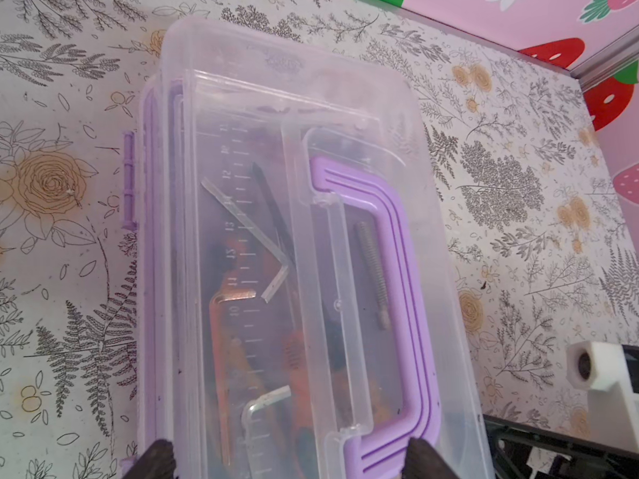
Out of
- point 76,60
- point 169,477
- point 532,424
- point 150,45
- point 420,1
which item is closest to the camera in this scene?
point 169,477

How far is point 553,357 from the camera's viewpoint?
0.413 metres

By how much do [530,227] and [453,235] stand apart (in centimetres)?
13.8

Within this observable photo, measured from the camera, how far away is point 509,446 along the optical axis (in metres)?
0.250

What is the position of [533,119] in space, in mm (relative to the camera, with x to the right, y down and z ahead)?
(300, -157, 540)

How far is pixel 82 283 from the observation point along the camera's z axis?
21.5cm

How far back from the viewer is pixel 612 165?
660 mm

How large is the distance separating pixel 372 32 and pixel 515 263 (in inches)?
11.58

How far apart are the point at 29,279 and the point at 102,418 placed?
89 mm

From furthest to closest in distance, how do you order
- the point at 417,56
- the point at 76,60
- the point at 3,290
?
the point at 417,56
the point at 76,60
the point at 3,290

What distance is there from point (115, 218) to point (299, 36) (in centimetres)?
24.8

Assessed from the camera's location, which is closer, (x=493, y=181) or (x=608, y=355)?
(x=608, y=355)

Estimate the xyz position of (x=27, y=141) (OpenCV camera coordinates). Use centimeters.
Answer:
(-19.0, -5.9, 22.2)

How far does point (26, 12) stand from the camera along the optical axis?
244 mm

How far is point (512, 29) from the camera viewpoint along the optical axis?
57.0 cm

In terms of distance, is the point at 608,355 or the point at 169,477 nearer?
the point at 169,477

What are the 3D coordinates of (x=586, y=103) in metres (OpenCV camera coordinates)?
(0.479, -0.227, 0.698)

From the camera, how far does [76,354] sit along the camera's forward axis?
0.665 ft

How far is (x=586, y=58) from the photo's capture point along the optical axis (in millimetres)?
665

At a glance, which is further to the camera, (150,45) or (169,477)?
(150,45)

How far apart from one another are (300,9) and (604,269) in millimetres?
499

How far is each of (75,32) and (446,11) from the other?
461 mm

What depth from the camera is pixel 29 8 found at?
0.246 metres
